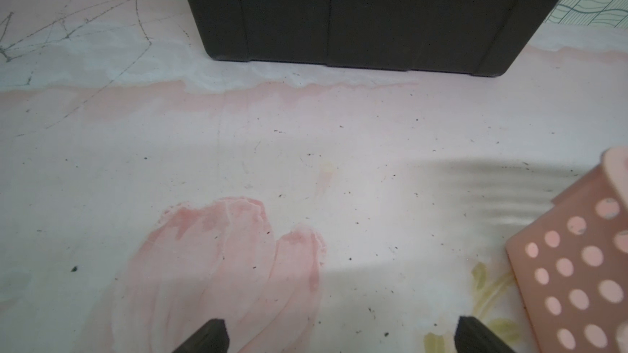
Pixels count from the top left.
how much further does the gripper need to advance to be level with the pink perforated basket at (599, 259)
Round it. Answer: Still 0.02 metres.
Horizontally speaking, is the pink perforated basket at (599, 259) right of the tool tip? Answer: Yep
